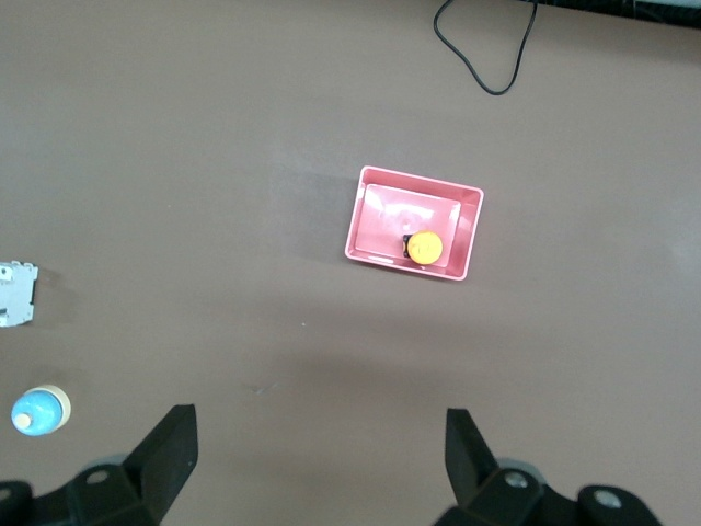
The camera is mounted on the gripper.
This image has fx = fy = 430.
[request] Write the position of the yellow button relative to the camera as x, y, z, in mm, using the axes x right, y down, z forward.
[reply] (81, -21, 481)
